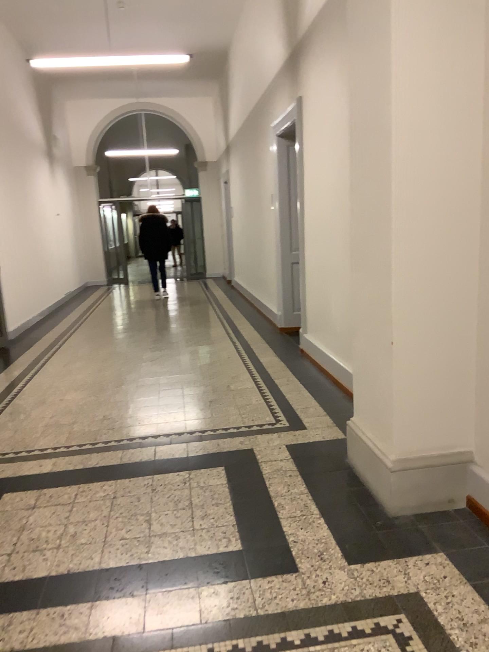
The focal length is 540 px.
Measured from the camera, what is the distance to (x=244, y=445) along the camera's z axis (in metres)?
3.37

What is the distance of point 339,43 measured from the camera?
386 cm

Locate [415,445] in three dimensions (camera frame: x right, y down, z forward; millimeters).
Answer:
(799, 590, 2508)

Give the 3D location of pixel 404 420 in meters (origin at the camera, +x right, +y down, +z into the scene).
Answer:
(0.74, 0.46, 2.47)

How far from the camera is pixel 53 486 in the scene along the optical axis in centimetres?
298

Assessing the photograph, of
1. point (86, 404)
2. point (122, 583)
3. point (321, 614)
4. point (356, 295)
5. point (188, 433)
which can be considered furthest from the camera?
point (86, 404)

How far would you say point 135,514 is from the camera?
2.64 metres

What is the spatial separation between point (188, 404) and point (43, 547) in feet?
6.10

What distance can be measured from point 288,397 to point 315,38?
9.73 feet

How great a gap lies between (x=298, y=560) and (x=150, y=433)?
66.6 inches

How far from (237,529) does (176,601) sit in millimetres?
505

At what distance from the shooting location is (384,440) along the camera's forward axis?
258 cm

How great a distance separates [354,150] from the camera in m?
2.61

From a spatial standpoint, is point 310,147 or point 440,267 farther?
point 310,147

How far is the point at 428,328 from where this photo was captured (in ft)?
7.93

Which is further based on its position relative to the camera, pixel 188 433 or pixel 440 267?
pixel 188 433

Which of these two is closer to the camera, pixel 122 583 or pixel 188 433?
pixel 122 583

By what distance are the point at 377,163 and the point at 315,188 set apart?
2.29 meters

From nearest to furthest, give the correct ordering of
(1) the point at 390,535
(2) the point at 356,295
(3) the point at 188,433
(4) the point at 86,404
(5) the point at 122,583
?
(5) the point at 122,583, (1) the point at 390,535, (2) the point at 356,295, (3) the point at 188,433, (4) the point at 86,404

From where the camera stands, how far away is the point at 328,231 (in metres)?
4.62

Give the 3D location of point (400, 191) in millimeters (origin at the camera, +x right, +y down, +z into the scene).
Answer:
(660, -540, 2277)

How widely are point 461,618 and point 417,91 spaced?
2004 millimetres

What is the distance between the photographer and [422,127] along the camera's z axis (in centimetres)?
226
